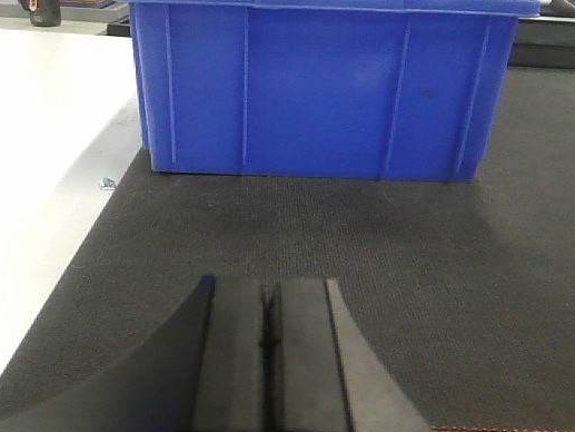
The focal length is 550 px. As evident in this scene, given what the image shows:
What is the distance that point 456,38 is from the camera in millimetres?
464

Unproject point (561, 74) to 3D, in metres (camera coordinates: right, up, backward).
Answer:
(0.514, 0.268, -1.065)

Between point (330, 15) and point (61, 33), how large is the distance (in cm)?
100.9

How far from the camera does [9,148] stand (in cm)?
60.5

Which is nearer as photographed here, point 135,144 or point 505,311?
point 505,311

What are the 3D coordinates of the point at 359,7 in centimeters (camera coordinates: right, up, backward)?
(5.8, 16.8, -44.1)

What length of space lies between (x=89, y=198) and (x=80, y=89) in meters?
0.394

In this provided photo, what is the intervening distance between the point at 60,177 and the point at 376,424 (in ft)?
1.724

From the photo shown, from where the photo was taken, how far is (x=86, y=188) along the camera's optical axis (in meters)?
0.518

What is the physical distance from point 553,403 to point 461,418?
5.2 centimetres

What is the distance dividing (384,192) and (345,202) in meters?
0.046

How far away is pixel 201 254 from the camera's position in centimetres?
39.2

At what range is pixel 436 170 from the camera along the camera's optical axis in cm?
52.9

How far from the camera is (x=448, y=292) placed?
1.222 feet

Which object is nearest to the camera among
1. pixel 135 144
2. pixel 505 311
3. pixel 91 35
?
pixel 505 311

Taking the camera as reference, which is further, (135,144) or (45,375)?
(135,144)

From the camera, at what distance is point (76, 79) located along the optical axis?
88.1cm

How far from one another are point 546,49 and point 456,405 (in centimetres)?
99.4

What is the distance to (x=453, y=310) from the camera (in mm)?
356

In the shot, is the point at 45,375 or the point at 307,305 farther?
the point at 45,375

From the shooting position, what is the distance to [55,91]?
0.805 m

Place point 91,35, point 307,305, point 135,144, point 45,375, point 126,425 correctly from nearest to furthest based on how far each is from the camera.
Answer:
1. point 126,425
2. point 307,305
3. point 45,375
4. point 135,144
5. point 91,35

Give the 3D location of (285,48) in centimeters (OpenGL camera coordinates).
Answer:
(-0.2, 14.1, -45.9)
